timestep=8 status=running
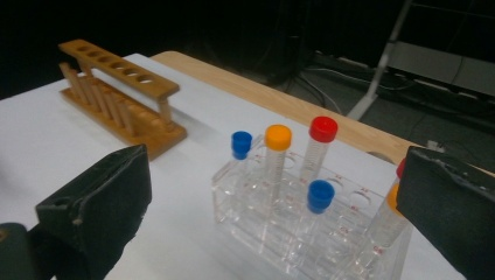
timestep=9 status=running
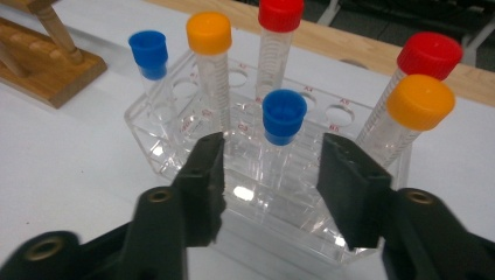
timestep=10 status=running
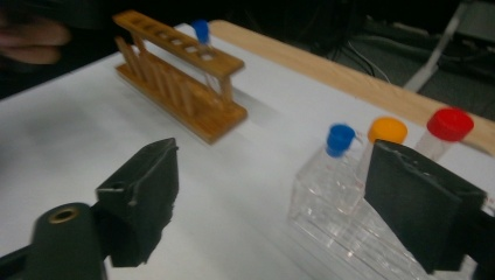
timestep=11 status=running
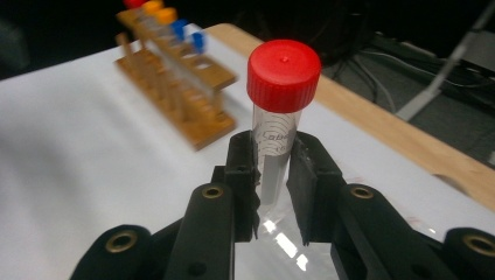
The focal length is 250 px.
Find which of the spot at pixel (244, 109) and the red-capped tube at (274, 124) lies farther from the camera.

The spot at pixel (244, 109) is further away.

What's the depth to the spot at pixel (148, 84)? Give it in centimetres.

It's 37 centimeters away.

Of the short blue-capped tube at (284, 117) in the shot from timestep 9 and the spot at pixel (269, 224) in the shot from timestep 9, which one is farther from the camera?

the spot at pixel (269, 224) in the shot from timestep 9

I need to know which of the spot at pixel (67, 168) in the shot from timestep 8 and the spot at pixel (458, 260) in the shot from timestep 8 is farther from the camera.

It would be the spot at pixel (67, 168) in the shot from timestep 8.

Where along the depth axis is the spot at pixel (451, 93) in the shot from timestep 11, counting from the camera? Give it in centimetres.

It's about 150 centimeters away.

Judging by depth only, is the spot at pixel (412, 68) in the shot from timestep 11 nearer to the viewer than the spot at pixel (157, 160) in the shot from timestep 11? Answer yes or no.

no

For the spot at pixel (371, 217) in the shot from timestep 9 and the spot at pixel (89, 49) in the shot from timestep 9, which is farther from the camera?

The spot at pixel (89, 49) in the shot from timestep 9 sits farther back.

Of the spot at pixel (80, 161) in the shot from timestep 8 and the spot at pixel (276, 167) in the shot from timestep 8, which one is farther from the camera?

Looks like the spot at pixel (80, 161) in the shot from timestep 8.

